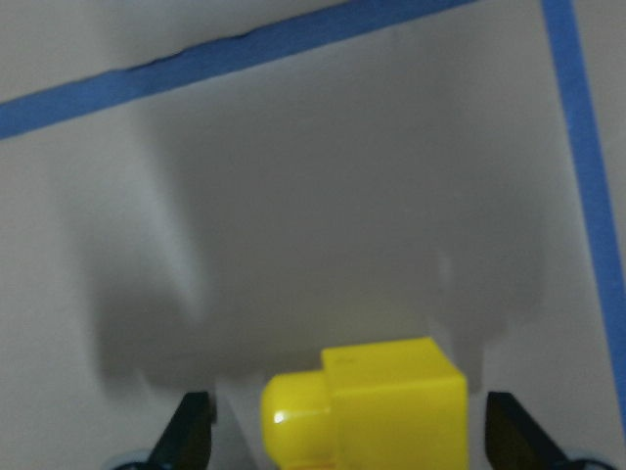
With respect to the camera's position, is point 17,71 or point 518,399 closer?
point 17,71

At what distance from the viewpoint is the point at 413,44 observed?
0.14m

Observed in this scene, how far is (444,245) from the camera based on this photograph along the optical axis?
0.493 feet

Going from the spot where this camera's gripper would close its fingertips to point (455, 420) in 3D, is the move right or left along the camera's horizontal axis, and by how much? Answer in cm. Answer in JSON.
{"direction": "right", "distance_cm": 2.5}

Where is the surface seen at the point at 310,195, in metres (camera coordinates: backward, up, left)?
(-0.144, 0.013, 0.002)

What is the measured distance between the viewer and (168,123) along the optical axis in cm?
13.7

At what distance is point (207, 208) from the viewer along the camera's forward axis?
5.60 inches

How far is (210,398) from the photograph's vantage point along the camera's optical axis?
0.498ft

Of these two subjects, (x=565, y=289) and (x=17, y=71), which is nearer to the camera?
(x=17, y=71)

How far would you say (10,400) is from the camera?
147mm

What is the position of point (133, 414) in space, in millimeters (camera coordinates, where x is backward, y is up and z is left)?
(-151, -59, 61)

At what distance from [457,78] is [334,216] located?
5.8cm

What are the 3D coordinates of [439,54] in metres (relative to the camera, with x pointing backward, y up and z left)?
(-0.140, 0.056, -0.038)

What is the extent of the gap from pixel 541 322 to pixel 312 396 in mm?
87

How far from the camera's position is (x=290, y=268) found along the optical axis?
0.15 m

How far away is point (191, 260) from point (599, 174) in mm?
137

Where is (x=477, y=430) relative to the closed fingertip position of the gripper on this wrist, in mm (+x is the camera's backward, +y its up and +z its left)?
(-2, -12, -46)

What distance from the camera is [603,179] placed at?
0.15 meters

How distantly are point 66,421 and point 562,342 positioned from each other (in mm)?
172

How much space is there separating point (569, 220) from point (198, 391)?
0.14m

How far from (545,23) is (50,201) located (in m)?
0.16

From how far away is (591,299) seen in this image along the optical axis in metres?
0.16

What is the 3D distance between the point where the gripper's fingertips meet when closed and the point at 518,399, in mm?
60

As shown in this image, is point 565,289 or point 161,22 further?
point 565,289
